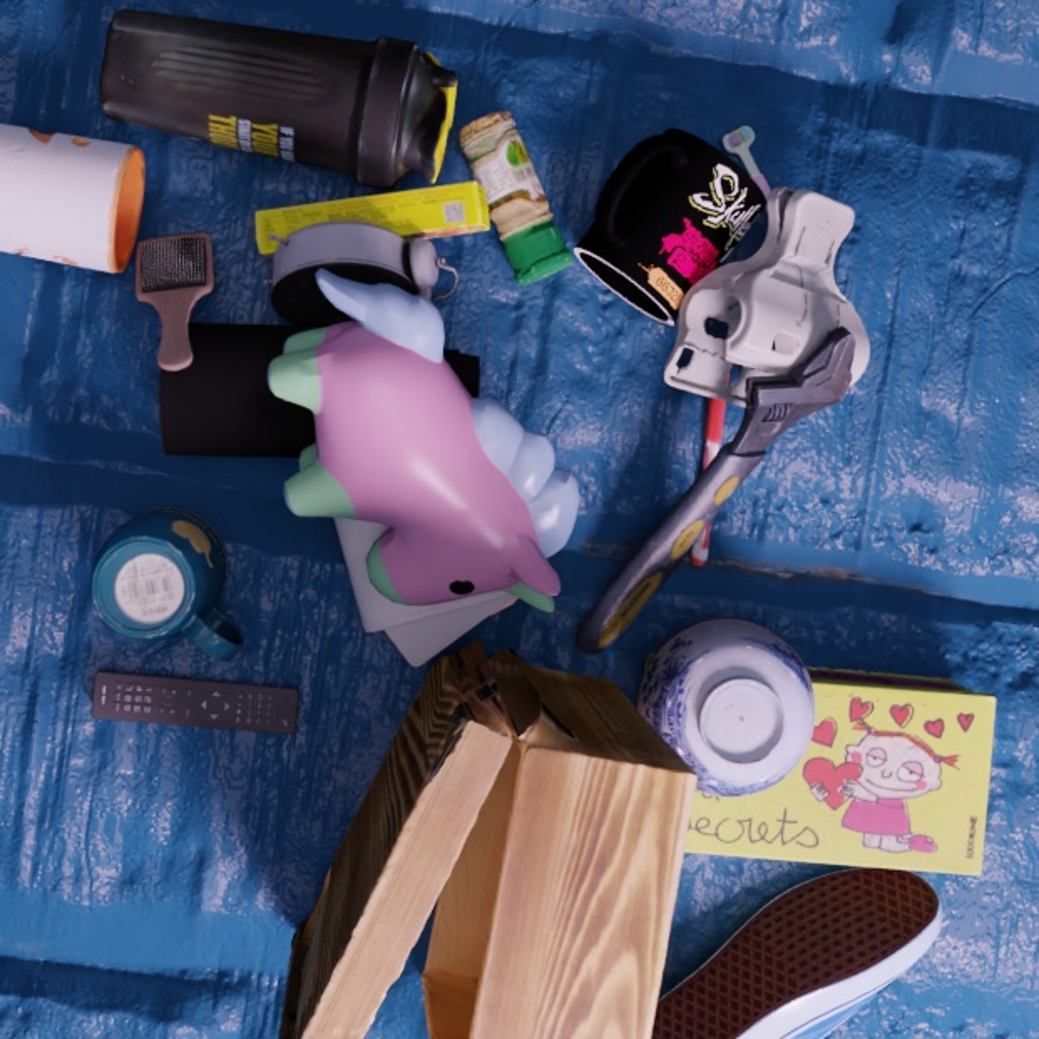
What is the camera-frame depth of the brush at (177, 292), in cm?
97.2
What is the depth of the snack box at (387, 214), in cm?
99.5
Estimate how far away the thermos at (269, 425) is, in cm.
98.9
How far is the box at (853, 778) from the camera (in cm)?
101.0
